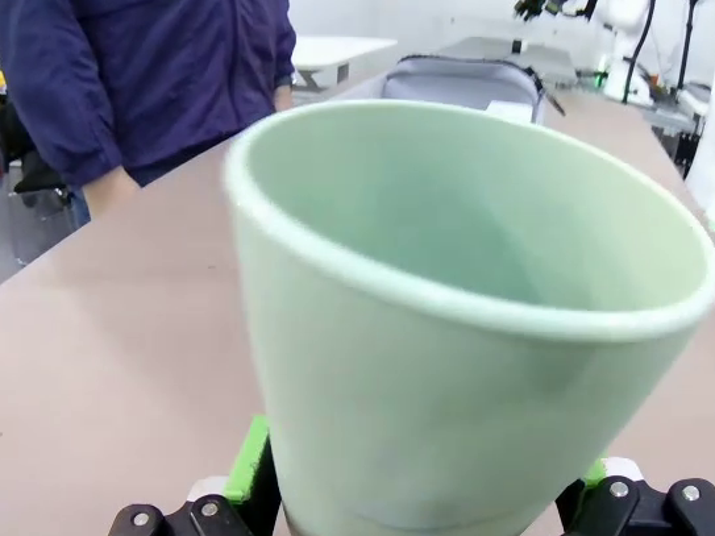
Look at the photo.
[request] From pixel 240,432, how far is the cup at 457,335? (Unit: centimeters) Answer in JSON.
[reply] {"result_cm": 20.6}
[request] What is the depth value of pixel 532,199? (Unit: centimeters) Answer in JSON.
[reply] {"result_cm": 9.7}
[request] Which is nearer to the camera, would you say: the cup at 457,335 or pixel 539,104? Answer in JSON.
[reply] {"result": "cup at 457,335"}
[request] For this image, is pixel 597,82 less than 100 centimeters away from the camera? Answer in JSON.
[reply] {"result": false}
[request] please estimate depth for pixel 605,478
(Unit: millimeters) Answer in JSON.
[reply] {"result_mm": 91}
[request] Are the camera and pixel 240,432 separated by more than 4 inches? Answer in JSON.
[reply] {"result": true}
